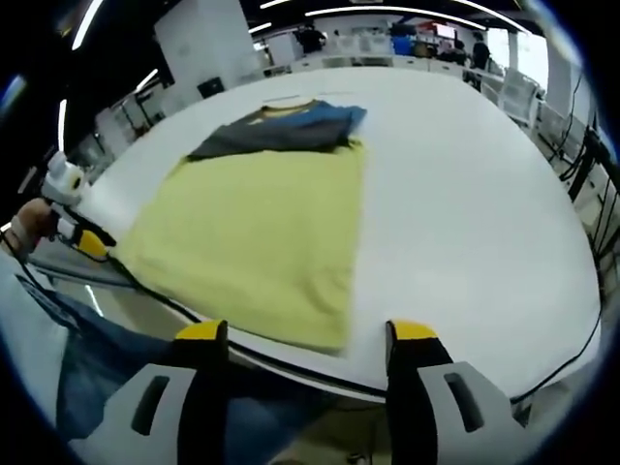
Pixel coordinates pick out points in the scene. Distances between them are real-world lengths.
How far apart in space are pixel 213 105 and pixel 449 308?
1.132 m

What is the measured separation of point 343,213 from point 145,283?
230mm

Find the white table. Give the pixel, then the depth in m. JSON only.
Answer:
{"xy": [466, 194], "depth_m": 0.162}

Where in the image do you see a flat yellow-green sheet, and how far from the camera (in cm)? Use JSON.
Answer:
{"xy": [258, 236], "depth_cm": 18.4}

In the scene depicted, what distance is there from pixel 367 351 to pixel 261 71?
9.593 ft

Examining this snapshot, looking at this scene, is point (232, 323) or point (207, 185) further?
point (207, 185)

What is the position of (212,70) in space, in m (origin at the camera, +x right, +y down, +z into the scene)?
(-1.302, -2.290, 1.968)

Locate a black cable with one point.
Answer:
(291,372)

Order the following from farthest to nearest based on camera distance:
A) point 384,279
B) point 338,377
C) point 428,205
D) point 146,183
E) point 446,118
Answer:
1. point 146,183
2. point 446,118
3. point 428,205
4. point 384,279
5. point 338,377

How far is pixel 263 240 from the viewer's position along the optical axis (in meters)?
0.180

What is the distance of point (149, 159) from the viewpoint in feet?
1.745

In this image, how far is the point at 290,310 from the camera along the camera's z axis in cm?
13.4

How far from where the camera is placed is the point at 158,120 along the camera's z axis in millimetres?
4691

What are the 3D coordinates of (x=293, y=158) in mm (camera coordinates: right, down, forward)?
(-17, -99, 257)

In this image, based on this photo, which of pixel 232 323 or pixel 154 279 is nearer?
pixel 232 323

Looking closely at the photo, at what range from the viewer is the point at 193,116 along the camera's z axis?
778 mm

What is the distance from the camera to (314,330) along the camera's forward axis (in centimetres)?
12.2

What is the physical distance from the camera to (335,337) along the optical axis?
0.382 feet

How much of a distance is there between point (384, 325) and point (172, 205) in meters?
0.307

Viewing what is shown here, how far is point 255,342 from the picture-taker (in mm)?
125
